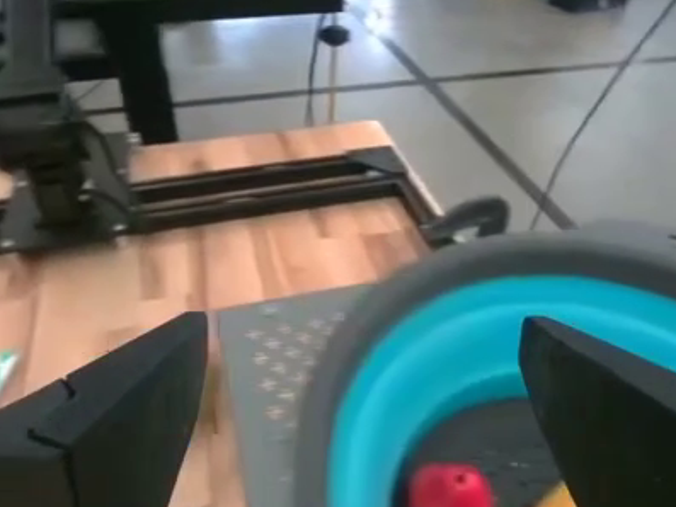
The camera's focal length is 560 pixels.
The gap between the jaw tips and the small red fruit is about 119 mm.
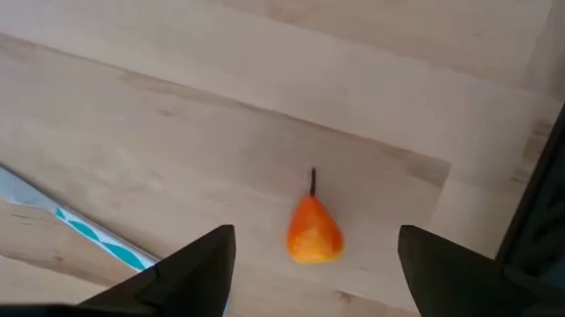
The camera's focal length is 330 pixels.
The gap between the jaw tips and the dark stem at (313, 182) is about 80 mm.
